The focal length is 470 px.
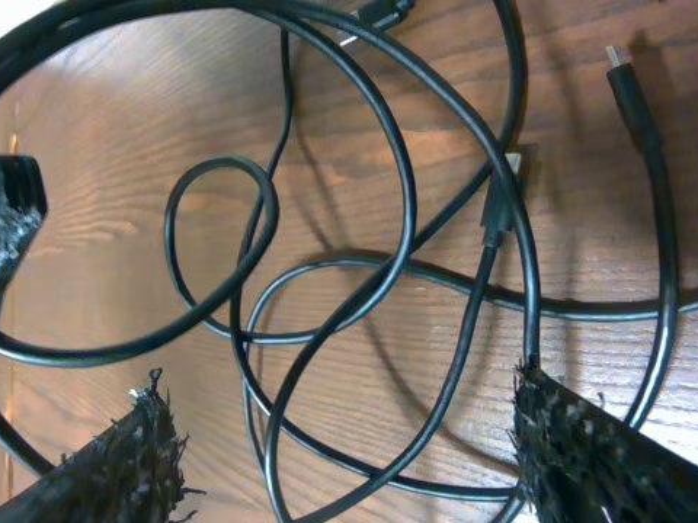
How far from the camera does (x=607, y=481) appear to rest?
0.212 ft

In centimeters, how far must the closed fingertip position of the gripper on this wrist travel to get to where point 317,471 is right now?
16.1

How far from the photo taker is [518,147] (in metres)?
0.170

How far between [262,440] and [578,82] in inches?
9.27

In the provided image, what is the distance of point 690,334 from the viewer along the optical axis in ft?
0.442

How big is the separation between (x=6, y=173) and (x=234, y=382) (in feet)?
0.704

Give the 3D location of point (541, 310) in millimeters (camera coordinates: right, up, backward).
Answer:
(65, -16, -162)

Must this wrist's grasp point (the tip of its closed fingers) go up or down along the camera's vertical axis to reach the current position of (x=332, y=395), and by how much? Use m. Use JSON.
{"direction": "down", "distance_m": 0.032}

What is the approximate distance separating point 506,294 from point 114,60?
0.448 meters

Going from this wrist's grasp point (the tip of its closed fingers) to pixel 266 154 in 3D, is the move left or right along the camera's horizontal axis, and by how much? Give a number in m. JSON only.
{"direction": "left", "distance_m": 0.043}

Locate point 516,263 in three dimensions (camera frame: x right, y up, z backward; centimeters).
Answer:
(5.9, -0.1, -16.9)

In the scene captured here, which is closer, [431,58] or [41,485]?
[41,485]

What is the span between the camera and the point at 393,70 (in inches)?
8.21

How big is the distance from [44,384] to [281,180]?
535 mm

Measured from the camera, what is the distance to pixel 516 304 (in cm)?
16.9

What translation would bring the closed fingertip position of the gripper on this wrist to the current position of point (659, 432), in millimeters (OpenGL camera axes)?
(94, -15, -45)

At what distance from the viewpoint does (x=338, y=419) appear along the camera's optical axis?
0.229 metres

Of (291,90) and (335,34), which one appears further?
(291,90)

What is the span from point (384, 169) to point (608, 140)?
0.090 meters

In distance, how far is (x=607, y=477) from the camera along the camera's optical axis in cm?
6.5

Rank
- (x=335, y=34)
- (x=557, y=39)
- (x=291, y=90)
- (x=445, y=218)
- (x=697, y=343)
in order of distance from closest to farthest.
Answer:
1. (x=697, y=343)
2. (x=557, y=39)
3. (x=445, y=218)
4. (x=335, y=34)
5. (x=291, y=90)

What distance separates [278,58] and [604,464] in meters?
0.257

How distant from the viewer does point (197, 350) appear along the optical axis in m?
0.326

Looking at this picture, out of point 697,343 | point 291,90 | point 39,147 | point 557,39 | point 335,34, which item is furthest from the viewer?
point 39,147

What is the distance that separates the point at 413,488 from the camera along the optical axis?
0.635 ft

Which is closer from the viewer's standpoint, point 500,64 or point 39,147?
point 500,64

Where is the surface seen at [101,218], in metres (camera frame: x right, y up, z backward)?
(-0.250, 0.043, -0.462)
